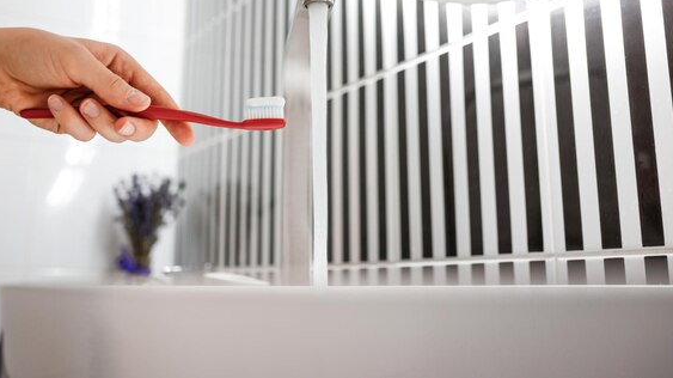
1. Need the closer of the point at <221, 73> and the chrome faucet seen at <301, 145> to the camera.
That's the chrome faucet seen at <301, 145>.
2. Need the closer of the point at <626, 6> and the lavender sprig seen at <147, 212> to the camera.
That's the point at <626, 6>.
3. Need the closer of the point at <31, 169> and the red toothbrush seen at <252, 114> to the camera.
That's the red toothbrush seen at <252, 114>.
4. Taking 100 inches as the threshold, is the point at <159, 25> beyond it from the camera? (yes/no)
no
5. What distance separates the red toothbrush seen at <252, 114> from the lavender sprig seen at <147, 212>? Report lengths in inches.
Looks like 27.6 inches.
